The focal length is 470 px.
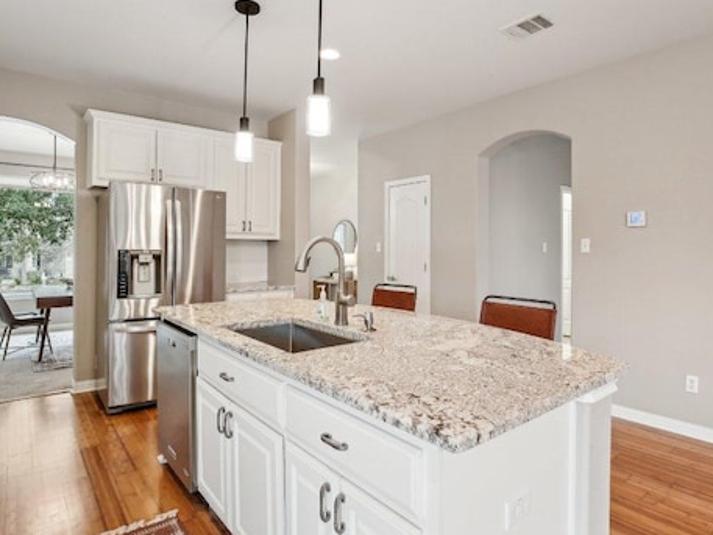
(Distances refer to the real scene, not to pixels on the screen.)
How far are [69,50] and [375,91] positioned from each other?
2332 mm

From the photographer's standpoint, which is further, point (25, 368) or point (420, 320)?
point (25, 368)

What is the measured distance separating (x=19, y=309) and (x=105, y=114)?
460 cm

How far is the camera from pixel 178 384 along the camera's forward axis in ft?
7.73

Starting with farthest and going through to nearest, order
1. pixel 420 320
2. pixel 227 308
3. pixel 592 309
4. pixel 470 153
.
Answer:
pixel 470 153 → pixel 592 309 → pixel 227 308 → pixel 420 320

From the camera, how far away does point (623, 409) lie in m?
3.43

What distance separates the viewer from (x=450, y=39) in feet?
10.2

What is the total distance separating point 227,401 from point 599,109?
3365 millimetres

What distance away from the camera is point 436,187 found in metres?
4.89

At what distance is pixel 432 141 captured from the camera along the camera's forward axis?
4.91 metres

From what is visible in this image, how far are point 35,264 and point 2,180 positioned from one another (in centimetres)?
129

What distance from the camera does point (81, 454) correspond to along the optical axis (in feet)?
9.39

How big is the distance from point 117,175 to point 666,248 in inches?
165

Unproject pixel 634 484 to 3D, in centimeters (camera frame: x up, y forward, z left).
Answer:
(-115, 247, -148)

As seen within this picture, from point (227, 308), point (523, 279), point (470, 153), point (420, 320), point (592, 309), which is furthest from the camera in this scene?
point (523, 279)

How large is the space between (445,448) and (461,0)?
2.56 meters

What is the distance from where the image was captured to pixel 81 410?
143 inches

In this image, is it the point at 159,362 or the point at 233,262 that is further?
the point at 233,262

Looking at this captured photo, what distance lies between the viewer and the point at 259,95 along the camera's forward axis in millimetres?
4246

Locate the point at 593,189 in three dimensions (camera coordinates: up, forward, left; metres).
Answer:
(0.61, 3.57, -1.85)

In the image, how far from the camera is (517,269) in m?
5.30

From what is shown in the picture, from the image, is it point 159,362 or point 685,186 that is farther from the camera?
point 685,186

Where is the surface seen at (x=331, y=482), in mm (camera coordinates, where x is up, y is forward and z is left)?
(-584, 1285, 66)
